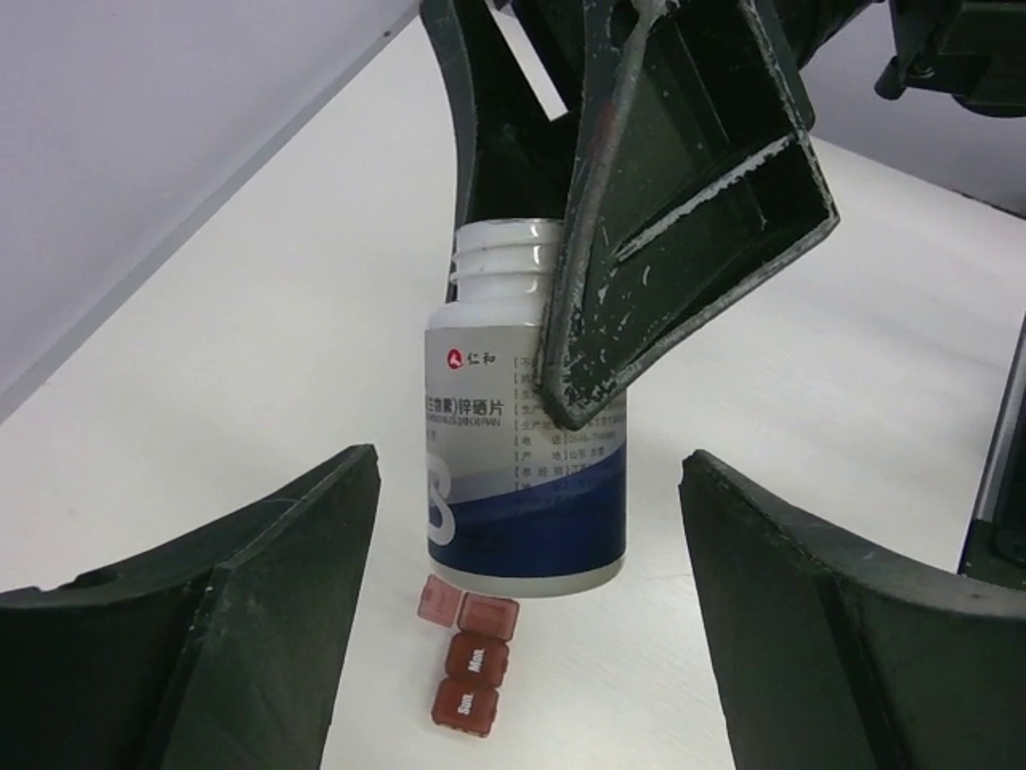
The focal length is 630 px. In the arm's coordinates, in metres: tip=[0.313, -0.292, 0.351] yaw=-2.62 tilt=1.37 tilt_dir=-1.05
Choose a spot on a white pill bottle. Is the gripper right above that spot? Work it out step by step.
White pill bottle: pixel (499, 514)
Going straight down, the gripper lands at: (525, 466)
Error right in the picture ≈ -0.006 m
Error up in the picture ≈ -0.014 m
Picture right, in the arm's axes = (cos(yaw), sin(yaw)) = (cos(-2.62), sin(-2.62)) = (-0.867, -0.498)
Picture up, in the arm's axes = (-sin(yaw), cos(yaw)) = (0.498, -0.867)
Move = error right * picture right + error up * picture up = -0.006 * (-0.867, -0.498) + (-0.014) * (0.498, -0.867) = (-0.002, 0.015) m
Target = tip + move = (0.313, -0.292) + (-0.002, 0.015) = (0.311, -0.277) m
Distance to move = sqrt((-0.002)^2 + 0.015^2) = 0.015 m
Lined up (within 0.02 m)? 0.015 < 0.02, so yes
